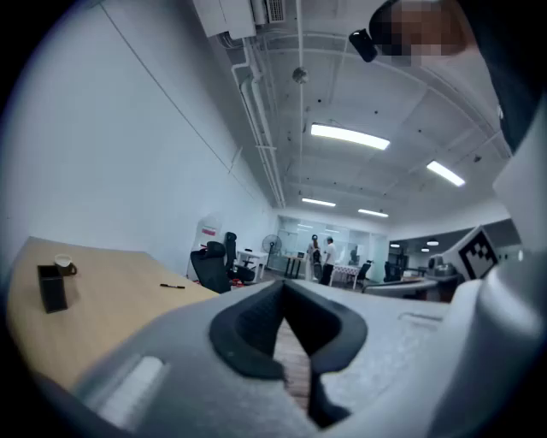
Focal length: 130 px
1. I want to know how far the marker @ [173, 286] is from the surface at [220, 287].
2.4 feet
2. In three-dimensional space, how far apart are the surface at [363, 233] and the surface at [223, 138]?
20.0 feet
3. So how far is the surface at [184, 245] from the surface at [382, 177]?
18.3 feet
4. Camera distance of the surface at [272, 275]?
14.3 feet
